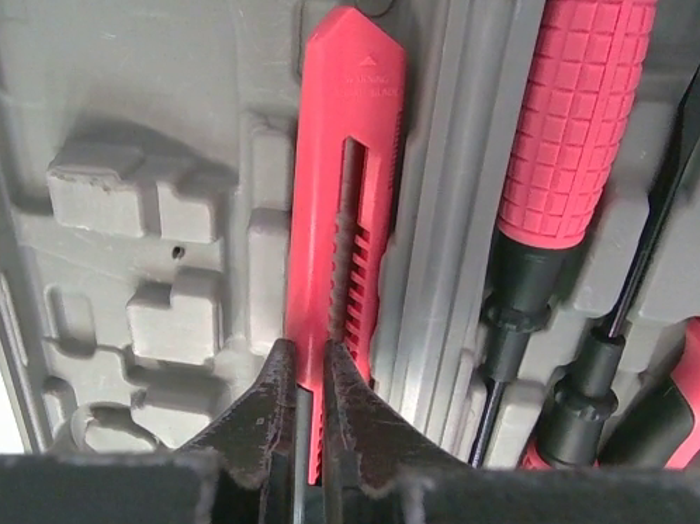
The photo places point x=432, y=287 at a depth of 13.3 centimetres.
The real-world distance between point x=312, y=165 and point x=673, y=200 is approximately 8.0 centimetres.
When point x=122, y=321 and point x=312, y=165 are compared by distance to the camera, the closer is point x=312, y=165.
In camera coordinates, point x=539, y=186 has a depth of 11.8 centimetres.
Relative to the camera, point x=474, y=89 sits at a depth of 11.2 centimetres.
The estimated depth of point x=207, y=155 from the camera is 14.2 centimetres.
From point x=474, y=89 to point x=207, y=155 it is 6.9 centimetres.
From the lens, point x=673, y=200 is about 12.5 centimetres away.
